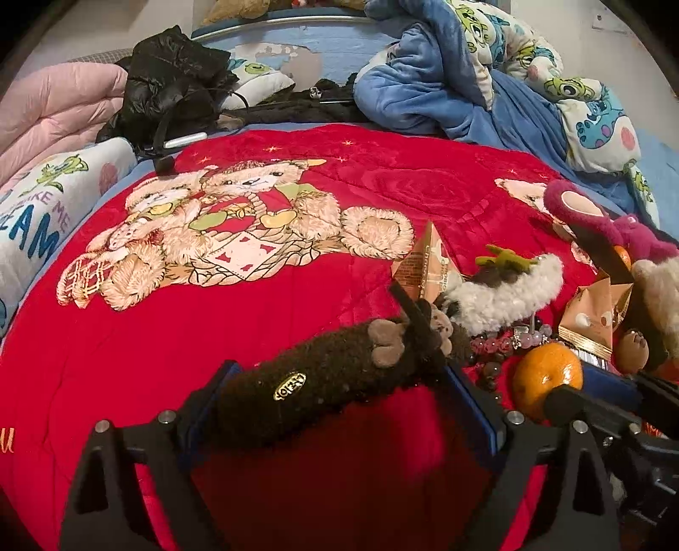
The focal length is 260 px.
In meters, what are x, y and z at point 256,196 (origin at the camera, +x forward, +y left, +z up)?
(0.246, 0.086, 0.096)

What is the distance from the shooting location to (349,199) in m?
0.25

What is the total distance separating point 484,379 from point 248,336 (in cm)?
12.2

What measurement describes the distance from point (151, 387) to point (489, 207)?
1.172ft

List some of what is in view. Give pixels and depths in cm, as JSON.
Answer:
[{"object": "brown fuzzy hair clip", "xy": [318, 382], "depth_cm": 8.7}, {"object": "red bear-print blanket", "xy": [212, 331], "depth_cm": 12.6}]

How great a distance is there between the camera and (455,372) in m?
0.10

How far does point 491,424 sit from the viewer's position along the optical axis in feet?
0.21

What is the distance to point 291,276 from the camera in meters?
0.16

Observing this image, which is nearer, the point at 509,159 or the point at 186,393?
the point at 186,393

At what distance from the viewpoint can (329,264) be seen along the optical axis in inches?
6.79

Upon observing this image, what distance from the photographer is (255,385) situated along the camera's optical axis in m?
0.08

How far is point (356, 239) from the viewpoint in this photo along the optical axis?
197 millimetres

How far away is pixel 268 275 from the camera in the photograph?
161 mm

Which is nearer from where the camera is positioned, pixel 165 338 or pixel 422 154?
pixel 165 338

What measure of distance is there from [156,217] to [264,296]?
183 millimetres

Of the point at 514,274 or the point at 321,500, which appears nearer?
the point at 321,500

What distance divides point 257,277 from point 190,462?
120 millimetres

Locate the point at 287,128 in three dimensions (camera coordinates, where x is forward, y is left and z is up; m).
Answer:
(0.609, 0.147, 0.450)
